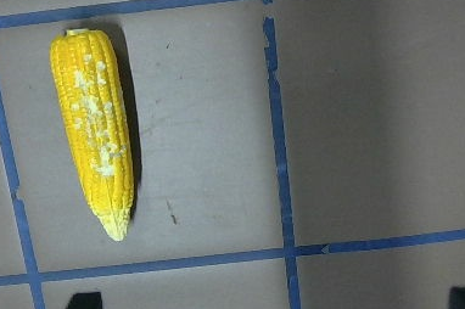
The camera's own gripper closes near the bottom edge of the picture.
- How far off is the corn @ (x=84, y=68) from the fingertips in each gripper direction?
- 124mm left, 51mm up and 278mm forward to get there.
